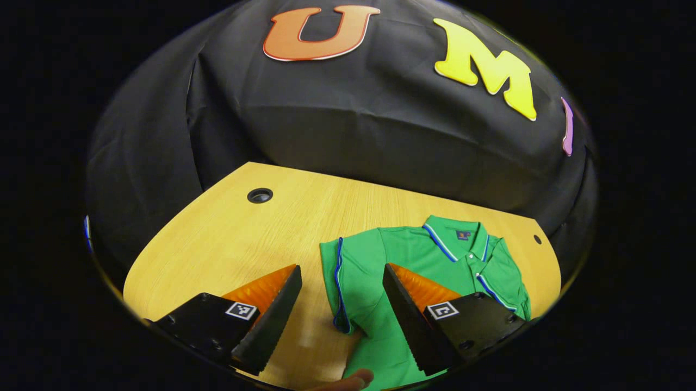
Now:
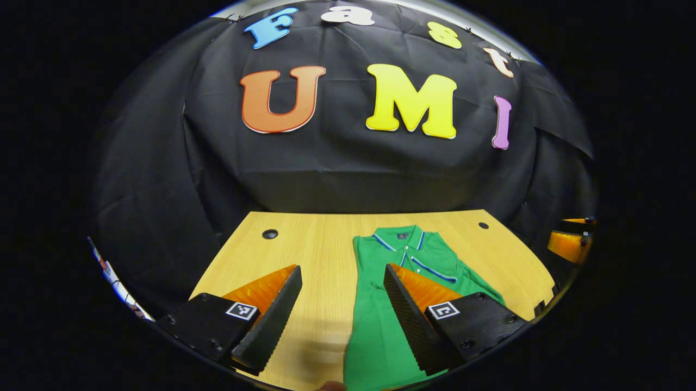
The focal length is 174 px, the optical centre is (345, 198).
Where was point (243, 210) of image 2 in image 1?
[240, 160]
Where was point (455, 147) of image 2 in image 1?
[534, 133]
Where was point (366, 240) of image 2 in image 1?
[415, 233]
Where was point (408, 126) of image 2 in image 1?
[488, 86]
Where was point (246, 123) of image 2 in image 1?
[266, 51]
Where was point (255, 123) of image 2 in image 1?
[278, 51]
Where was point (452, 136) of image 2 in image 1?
[533, 117]
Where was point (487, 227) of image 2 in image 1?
[540, 242]
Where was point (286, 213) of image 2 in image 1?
[295, 169]
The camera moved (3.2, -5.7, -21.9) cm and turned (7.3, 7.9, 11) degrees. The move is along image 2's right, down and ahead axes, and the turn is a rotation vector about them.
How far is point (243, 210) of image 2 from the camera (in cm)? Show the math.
Same point in image 1: (240, 160)
Lens distortion: too large to triangulate
Depth by eye ~ 63.1 cm
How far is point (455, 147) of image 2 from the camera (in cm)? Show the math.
Same point in image 1: (534, 133)
Lens distortion: too large to triangulate
Depth by eye ~ 56.3 cm
